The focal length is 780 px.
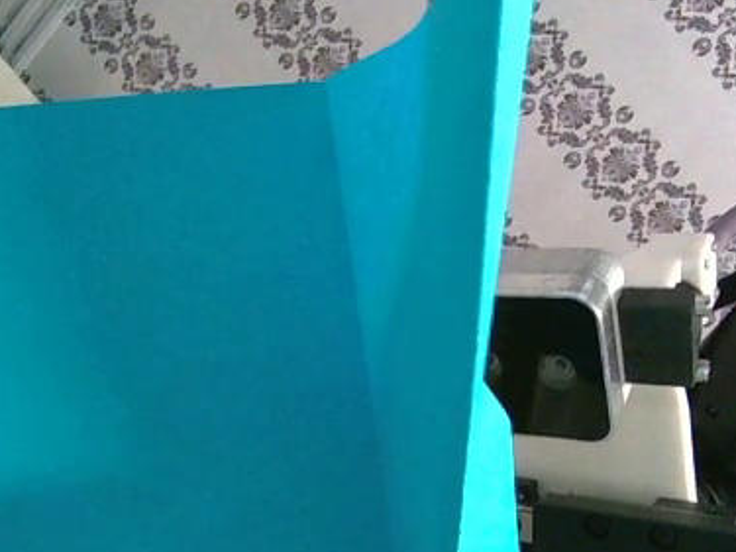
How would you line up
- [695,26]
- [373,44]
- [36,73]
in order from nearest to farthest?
[695,26] → [373,44] → [36,73]

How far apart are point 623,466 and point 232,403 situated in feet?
0.345

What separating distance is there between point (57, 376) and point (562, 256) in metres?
0.111

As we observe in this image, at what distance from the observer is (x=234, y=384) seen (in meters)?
0.146

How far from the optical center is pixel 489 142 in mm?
71

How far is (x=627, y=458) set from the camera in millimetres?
191

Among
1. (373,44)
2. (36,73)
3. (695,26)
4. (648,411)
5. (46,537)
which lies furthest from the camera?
(36,73)

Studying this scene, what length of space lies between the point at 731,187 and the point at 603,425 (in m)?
0.515

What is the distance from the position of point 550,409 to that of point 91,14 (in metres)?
0.728

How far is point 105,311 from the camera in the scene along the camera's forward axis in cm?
14.9

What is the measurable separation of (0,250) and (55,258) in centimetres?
1.0

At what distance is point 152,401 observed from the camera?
5.73 inches

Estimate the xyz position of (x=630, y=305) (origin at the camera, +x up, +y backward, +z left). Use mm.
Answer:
(-7, -168, -59)

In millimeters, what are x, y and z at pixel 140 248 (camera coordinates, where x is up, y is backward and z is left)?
(5, -151, 43)

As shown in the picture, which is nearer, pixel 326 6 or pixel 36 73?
pixel 326 6

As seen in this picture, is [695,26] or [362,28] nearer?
[695,26]

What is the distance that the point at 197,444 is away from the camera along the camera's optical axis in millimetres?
143

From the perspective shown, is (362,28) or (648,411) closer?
(648,411)

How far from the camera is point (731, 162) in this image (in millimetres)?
619

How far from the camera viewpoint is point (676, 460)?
0.613 ft

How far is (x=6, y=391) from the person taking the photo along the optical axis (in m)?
0.145

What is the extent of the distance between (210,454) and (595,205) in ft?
1.864

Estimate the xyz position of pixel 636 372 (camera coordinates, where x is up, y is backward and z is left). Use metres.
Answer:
(-0.023, -0.177, -0.064)
